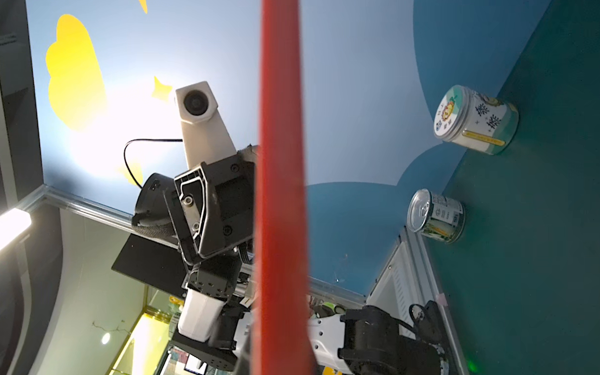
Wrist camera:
> camera distance: the red strip at pixel (279, 84) less than point (450, 265)? (yes/no)
Yes
> Would you say point (527, 261) lies more than 60 cm from where the camera is? (yes/no)
No
> distance point (364, 210) and the red strip at pixel (279, 84)
71.1 cm
> Tell me the distance from the viewpoint to point (362, 23).
57.8 cm
> what depth is point (433, 161) at
68.2 cm
